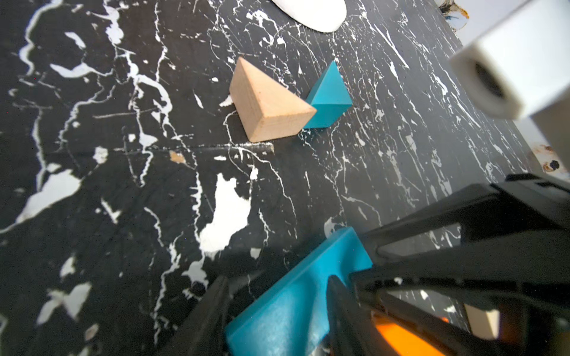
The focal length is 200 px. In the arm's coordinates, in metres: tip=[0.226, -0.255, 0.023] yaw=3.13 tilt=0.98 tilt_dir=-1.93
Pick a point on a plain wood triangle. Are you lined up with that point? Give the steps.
Plain wood triangle: pixel (280, 103)
Where the gripper would land if it went straight down: (279, 285)
Offset right in the picture ≈ -0.006 m
Offset up in the picture ≈ 0.091 m
Picture right, in the arm's axes = (cos(yaw), sin(yaw)) = (cos(3.13), sin(3.13)) = (-1.000, 0.012)
Picture up, in the arm's axes = (-sin(yaw), cos(yaw)) = (-0.012, -1.000)
Move = offset right × picture right + offset up × picture up = -0.006 × (-1.000, 0.012) + 0.091 × (-0.012, -1.000) = (0.005, -0.091) m
New position = tip + move = (0.226, -0.255) + (0.005, -0.091) = (0.231, -0.346) m
Length of the move = √(0.005² + (-0.091)²) = 0.091 m
Lined up (within 0.02 m)? 0.091 ≥ 0.02, so no
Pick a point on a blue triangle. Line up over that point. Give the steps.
Blue triangle: pixel (329, 98)
Where the gripper would land if it went straight down: (279, 285)
Offset right in the picture ≈ 0.032 m
Offset up in the picture ≈ 0.108 m
Picture right, in the arm's axes = (cos(yaw), sin(yaw)) = (cos(3.13), sin(3.13)) = (-1.000, 0.012)
Picture up, in the arm's axes = (-sin(yaw), cos(yaw)) = (-0.012, -1.000)
Move = offset right × picture right + offset up × picture up = 0.032 × (-1.000, 0.012) + 0.108 × (-0.012, -1.000) = (-0.033, -0.108) m
New position = tip + move = (0.226, -0.255) + (-0.033, -0.108) = (0.193, -0.363) m
Length of the move = √((-0.033)² + (-0.108)²) = 0.113 m
Lined up before the move (within 0.02 m)? 0.113 ≥ 0.02, so no
